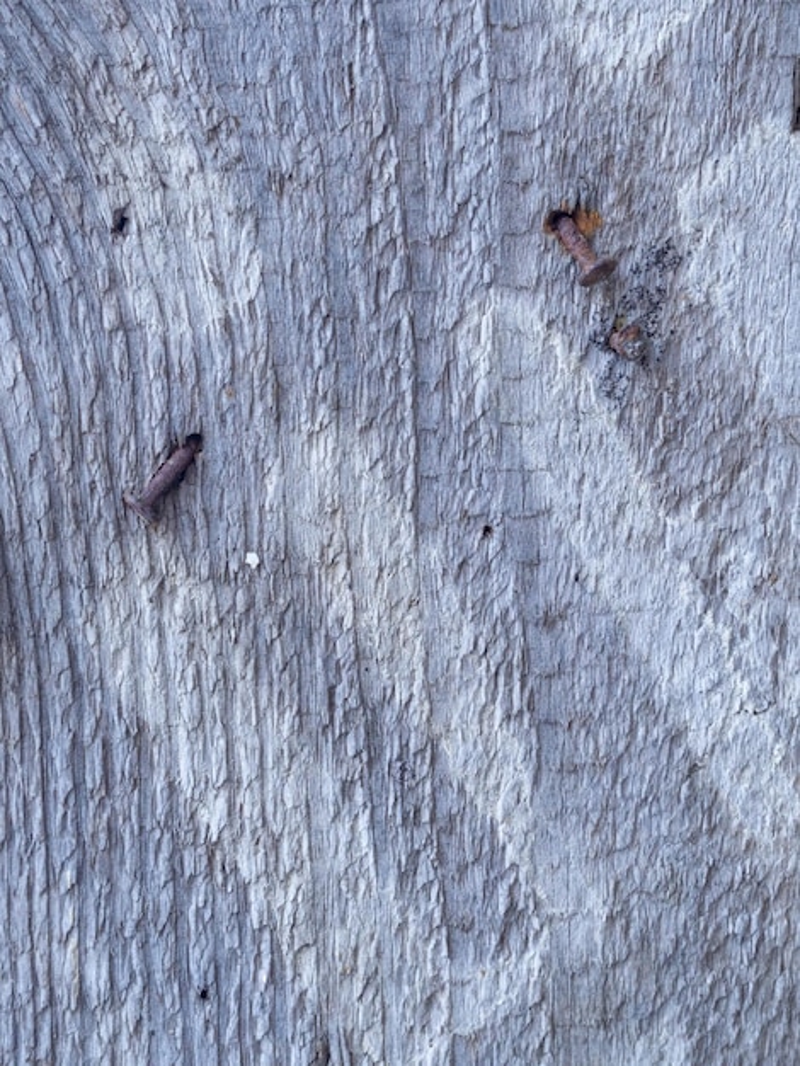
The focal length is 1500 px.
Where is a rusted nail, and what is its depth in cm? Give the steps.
Pixel: (164, 479)
Opposite edges: (135, 513), (201, 436)
Span in the image = √((201 − 135)² + (513 − 436)²) = 101 px
Physical span ≈ 1.7 cm
Depth = focal length × physical span ÷ span in the image = 1500 × 1.7 ÷ 101 = 25.2 cm
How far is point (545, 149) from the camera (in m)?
0.248
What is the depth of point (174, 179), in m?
0.252
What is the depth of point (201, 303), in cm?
25.5
